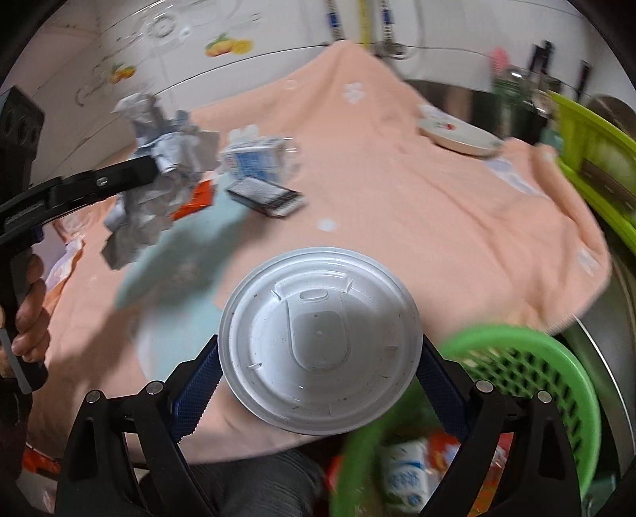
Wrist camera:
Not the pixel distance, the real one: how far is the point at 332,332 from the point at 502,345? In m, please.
0.191 meters

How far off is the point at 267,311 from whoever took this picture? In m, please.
0.109 meters

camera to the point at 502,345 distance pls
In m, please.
0.176 meters

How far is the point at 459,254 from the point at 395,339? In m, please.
0.148 meters

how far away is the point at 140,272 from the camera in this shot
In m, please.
0.267 meters

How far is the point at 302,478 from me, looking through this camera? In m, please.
0.219 meters

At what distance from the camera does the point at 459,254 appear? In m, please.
0.198 meters

